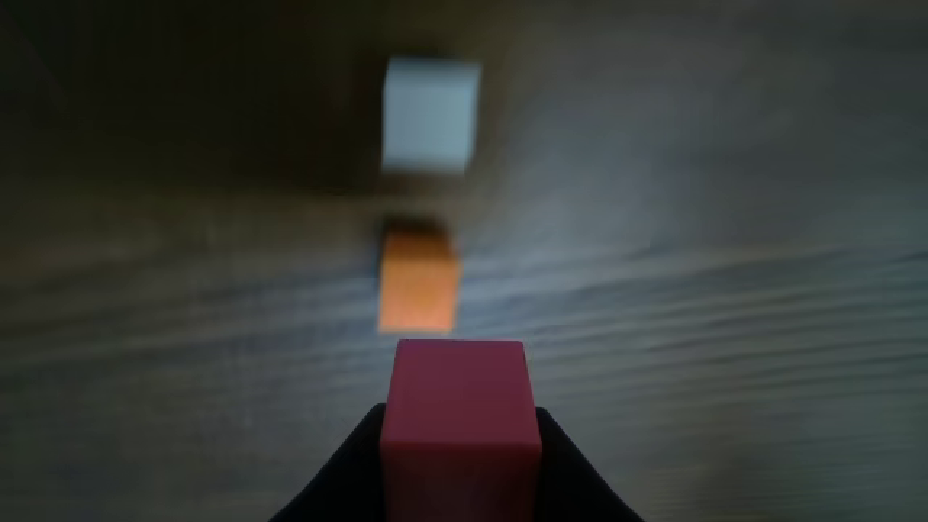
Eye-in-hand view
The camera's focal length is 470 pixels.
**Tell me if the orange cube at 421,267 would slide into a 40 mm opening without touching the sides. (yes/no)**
Yes.

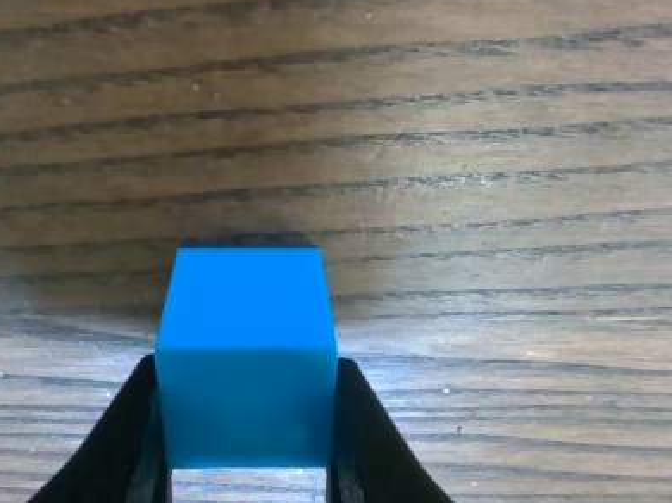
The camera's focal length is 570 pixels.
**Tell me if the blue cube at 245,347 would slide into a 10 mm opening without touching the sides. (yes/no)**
No.

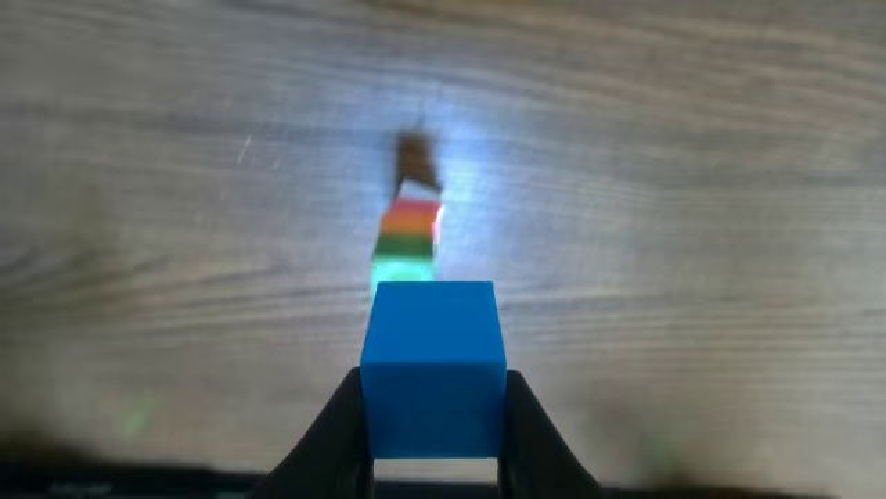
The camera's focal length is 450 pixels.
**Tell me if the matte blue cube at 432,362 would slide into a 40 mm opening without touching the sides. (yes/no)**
Yes.

